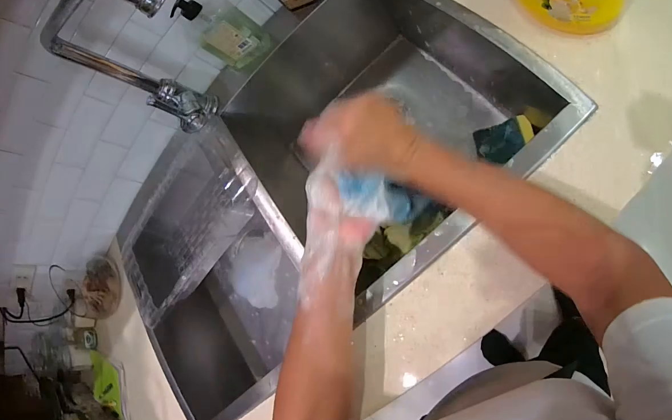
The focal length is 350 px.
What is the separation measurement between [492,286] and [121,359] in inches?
31.31

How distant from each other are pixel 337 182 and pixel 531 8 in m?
0.327

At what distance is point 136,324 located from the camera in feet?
2.092

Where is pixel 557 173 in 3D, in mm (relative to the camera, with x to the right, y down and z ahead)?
(232, -46, 320)

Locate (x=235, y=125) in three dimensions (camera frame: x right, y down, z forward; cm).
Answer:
(-25.5, -21.9, 86.0)

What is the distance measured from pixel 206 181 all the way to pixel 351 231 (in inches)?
16.44

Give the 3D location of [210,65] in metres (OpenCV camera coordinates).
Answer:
(-0.239, -0.279, 0.603)

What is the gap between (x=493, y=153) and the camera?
50.5cm

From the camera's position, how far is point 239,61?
1.904 ft

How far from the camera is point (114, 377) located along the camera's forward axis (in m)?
0.665

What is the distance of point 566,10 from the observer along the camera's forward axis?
0.283 metres

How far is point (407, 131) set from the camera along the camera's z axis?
338mm

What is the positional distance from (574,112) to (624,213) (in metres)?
0.123

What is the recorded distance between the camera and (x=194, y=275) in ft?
1.839

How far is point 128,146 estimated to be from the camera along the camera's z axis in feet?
2.018

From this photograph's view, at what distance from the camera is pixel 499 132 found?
1.613 feet

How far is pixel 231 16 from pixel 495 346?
1.227m
